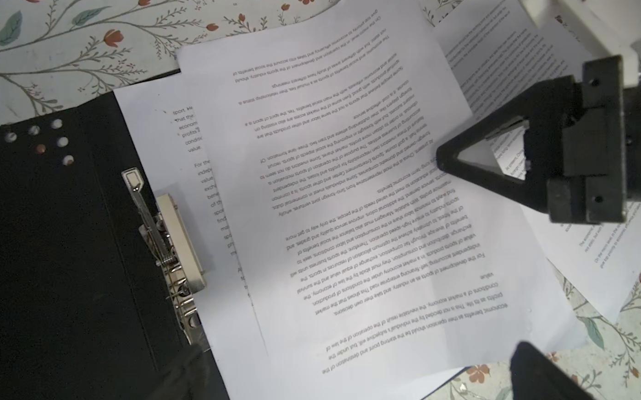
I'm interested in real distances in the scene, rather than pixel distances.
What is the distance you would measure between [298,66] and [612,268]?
340mm

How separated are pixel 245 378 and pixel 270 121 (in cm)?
18.4

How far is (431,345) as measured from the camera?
24.1 centimetres

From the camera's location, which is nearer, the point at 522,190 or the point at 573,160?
the point at 573,160

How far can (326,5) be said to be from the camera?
29.6cm

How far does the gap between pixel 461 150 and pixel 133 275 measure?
0.817 feet

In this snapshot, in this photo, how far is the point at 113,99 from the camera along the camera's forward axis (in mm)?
269

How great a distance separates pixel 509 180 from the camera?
0.561 feet

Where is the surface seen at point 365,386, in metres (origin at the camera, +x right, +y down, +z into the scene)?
(0.035, 0.131, 0.235)

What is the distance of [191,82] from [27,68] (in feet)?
0.422

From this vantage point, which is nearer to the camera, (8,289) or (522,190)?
(522,190)

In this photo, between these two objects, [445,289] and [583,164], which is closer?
[583,164]

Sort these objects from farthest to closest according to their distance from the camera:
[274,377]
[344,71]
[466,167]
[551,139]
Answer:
[344,71]
[274,377]
[466,167]
[551,139]

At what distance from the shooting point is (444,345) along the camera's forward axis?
9.48 inches

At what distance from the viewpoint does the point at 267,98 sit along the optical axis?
26.8 centimetres

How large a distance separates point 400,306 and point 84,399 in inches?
8.79

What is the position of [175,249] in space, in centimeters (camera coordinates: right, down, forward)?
(-9.9, 3.2, 23.1)

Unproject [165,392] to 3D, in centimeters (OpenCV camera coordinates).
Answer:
(-3.7, 4.4, 8.2)

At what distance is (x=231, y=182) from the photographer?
0.254 metres

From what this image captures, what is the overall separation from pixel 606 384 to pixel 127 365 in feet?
1.242

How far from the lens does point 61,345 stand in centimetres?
23.7

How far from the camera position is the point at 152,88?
258 millimetres

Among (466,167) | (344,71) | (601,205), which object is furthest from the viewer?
(344,71)
